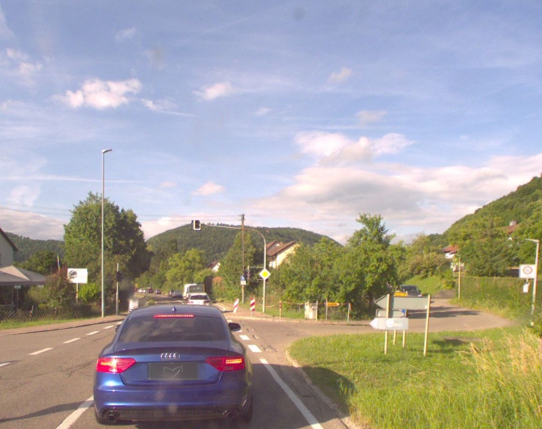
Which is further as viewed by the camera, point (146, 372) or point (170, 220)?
point (170, 220)

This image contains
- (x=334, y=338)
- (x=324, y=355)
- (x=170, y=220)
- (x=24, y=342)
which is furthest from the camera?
(x=170, y=220)

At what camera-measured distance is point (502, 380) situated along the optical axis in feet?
19.4

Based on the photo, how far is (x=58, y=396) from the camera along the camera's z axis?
6.25 m

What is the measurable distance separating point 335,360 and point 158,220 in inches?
1600

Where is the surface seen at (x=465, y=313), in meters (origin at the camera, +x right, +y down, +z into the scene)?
(13.95, 7.28, 34.81)

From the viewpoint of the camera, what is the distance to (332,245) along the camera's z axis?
1157 inches

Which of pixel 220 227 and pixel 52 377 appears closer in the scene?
pixel 52 377

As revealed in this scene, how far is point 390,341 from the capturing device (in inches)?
565

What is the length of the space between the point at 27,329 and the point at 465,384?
61.8 ft

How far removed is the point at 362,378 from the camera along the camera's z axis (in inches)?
301

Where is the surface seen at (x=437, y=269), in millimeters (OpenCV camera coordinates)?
(21323, 7461, 62847)

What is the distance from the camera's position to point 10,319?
80.1 feet

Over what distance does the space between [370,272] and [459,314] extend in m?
9.79

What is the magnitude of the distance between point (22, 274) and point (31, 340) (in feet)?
70.9

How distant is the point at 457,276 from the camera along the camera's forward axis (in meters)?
57.3

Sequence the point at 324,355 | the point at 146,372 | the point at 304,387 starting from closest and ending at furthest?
the point at 146,372 → the point at 304,387 → the point at 324,355

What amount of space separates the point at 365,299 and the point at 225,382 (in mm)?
27581

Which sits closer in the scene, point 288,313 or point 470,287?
point 288,313

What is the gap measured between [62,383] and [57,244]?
7119 cm

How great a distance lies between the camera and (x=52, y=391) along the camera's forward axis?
6.53 meters

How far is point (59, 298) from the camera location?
27.1 metres

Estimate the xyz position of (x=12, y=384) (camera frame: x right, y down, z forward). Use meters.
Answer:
(-4.52, 2.89, 7.10)
